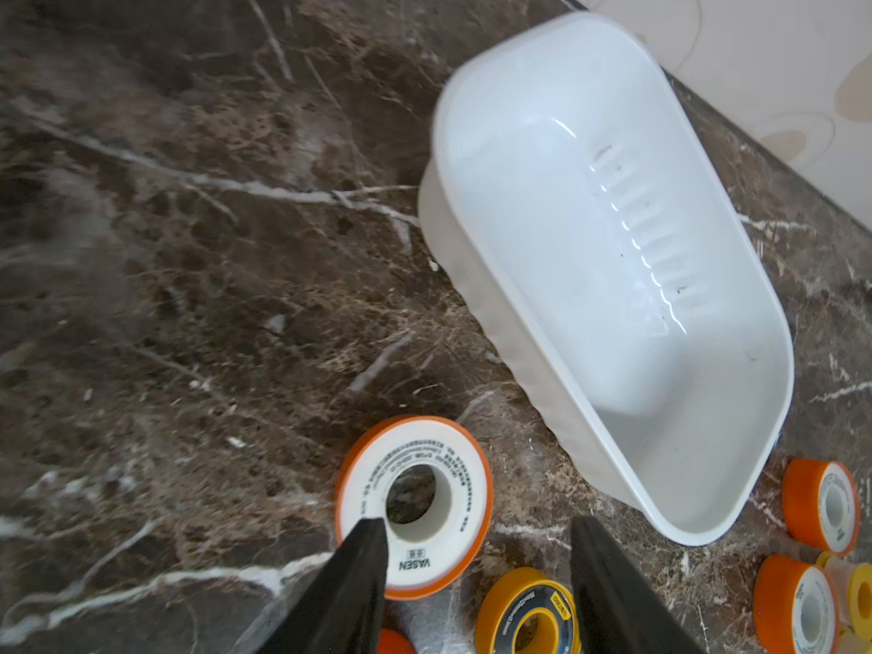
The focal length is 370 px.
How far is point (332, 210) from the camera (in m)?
0.185
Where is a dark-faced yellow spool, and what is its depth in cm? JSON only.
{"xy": [525, 596], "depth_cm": 18.6}
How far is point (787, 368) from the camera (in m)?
0.235
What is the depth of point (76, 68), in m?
0.148
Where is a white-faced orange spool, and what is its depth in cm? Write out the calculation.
Pixel: (434, 544)
Edges: (361, 438), (469, 562)
Size in pixels = sqrt((469 - 361)**2 + (562 - 438)**2) = 164 px
True size ~ 7.4 cm
Depth = focal length * true size / size in pixels = 370 * 7.4 / 164 = 16.7 cm
